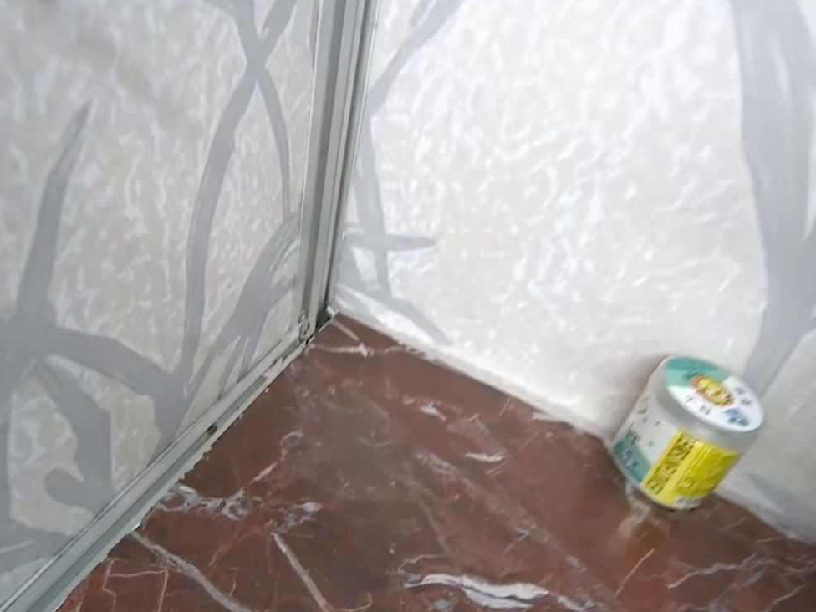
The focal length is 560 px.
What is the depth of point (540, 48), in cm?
40.2
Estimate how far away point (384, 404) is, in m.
0.480
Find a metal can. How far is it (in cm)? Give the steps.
Location: (693, 425)
Edge pixels: (642, 492), (728, 371)
Apparent span = √((728 - 642)² + (492 - 371)²) = 148 px
Physical span ≈ 11.3 cm
Distance from the camera = focal length · physical span / apparent span = 560 · 11.3 / 148 = 42.8 cm
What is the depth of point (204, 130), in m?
0.361
